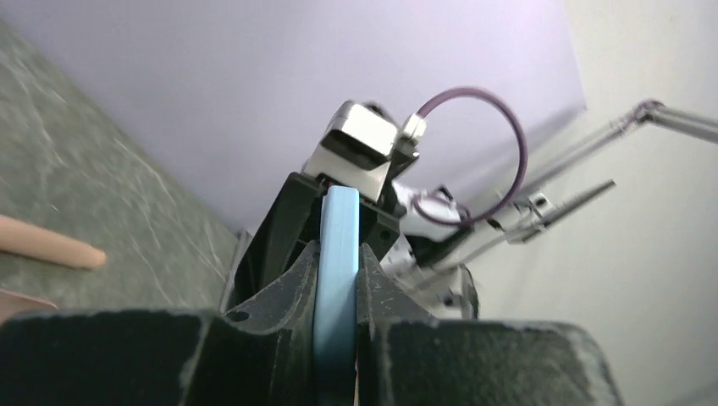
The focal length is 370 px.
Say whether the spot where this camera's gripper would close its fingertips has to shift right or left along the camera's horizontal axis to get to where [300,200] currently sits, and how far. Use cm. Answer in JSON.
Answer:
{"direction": "left", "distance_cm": 3.2}

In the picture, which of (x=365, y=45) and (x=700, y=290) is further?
(x=700, y=290)

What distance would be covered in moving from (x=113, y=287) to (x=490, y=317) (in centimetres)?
124.5

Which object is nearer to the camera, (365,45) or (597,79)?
(365,45)

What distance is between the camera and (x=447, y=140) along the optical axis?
866 millimetres

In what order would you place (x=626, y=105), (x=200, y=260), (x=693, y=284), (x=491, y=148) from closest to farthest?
(x=200, y=260), (x=491, y=148), (x=626, y=105), (x=693, y=284)

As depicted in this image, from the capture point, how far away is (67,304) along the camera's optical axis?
41.1cm

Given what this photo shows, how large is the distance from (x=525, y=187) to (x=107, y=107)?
0.91m

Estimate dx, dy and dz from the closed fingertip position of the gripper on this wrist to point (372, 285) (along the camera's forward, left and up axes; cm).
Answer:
(-5.3, -1.0, -0.4)

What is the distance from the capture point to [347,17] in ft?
2.23

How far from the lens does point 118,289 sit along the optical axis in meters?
0.48

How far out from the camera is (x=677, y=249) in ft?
4.25

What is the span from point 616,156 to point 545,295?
55.6 cm

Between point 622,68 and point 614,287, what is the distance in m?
0.84

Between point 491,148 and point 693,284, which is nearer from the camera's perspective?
point 491,148

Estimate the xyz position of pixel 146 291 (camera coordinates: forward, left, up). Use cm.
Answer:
(51.7, 30.2, -12.3)

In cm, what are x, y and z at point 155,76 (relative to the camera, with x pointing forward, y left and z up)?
(68.0, 38.0, 24.2)

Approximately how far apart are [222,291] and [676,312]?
1764 millimetres

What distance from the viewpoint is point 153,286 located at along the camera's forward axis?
0.53 meters

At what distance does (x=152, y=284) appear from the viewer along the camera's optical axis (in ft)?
1.75

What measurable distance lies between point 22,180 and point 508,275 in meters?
1.28

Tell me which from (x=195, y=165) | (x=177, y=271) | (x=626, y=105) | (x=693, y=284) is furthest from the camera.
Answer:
(x=693, y=284)

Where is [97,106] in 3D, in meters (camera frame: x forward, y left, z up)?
(0.660, 0.475, 0.180)

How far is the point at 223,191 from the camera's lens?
31.72 inches

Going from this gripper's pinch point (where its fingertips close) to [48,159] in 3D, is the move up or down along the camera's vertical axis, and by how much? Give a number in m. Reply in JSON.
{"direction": "up", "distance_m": 0.081}

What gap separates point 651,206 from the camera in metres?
1.19

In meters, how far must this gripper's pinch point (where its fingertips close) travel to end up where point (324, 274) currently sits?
0.04
